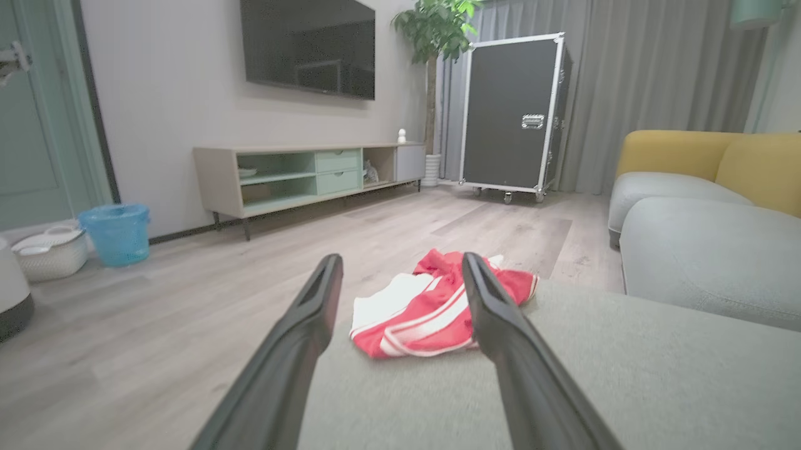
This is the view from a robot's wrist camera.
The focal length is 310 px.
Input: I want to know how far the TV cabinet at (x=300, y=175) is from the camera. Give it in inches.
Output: 75.4 inches
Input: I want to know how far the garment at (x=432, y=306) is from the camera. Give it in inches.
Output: 14.7 inches
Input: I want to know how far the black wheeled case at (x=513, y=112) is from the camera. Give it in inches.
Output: 96.4 inches
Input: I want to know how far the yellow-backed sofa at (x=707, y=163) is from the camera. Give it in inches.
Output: 81.5 inches
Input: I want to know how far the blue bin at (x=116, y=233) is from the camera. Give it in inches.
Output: 51.5 inches
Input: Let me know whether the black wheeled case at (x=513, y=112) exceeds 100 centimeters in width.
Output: no
